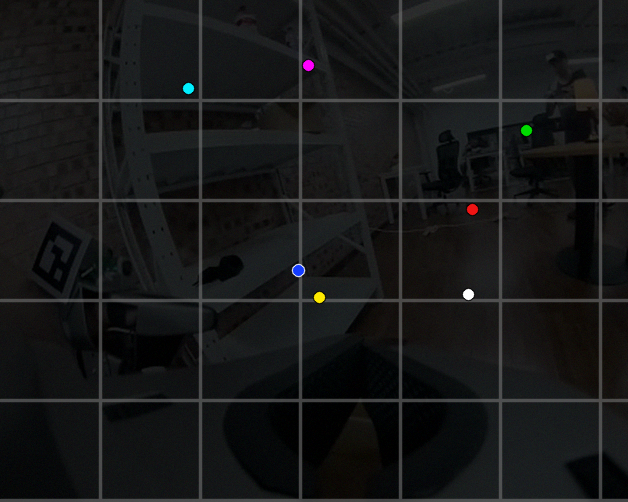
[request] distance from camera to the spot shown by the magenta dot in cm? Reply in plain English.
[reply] It's roughly 85 cm from the lens.
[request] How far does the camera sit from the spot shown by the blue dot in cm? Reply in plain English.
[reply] Estimated at 162 cm.
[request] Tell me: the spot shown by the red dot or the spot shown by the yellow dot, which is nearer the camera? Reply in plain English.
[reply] The spot shown by the yellow dot is closer.
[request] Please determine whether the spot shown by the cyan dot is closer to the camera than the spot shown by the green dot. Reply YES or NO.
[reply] YES
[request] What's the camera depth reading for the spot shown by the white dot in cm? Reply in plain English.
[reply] About 103 cm from the camera.
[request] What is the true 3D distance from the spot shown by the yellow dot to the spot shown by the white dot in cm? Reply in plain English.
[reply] Around 86 cm, point to point.
